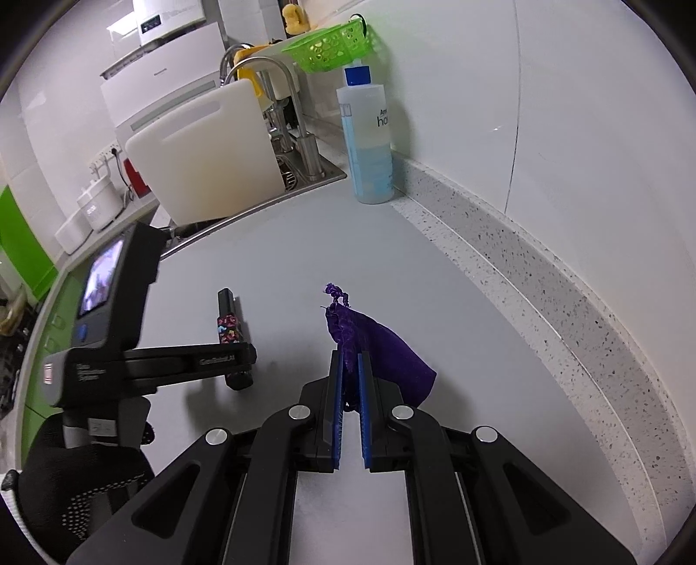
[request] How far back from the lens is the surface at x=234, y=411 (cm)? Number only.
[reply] 21.6
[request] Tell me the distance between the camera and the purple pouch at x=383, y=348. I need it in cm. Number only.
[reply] 13.9
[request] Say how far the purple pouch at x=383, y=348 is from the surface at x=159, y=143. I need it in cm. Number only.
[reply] 47.2
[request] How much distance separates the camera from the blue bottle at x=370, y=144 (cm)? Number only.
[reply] 31.9
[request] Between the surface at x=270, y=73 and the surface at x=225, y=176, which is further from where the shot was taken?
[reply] surface at x=270, y=73
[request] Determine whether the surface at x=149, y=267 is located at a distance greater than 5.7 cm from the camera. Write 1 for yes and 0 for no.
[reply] 1
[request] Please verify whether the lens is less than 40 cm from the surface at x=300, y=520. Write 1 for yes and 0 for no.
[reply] 1
